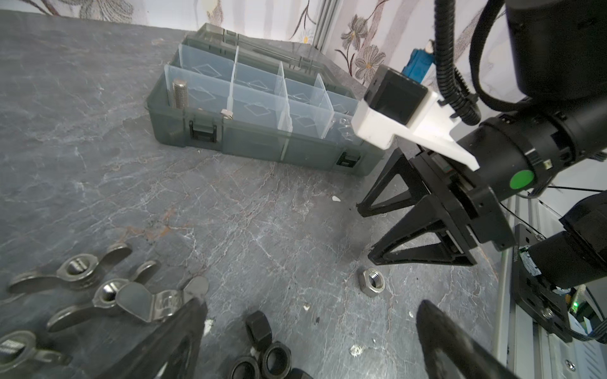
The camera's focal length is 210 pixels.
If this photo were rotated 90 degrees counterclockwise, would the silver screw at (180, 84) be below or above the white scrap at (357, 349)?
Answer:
below
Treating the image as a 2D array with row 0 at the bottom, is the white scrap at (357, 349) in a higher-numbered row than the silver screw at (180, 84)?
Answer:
no
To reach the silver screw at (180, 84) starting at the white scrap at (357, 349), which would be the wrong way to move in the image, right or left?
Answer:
right
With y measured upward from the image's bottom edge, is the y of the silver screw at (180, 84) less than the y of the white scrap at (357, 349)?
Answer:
no
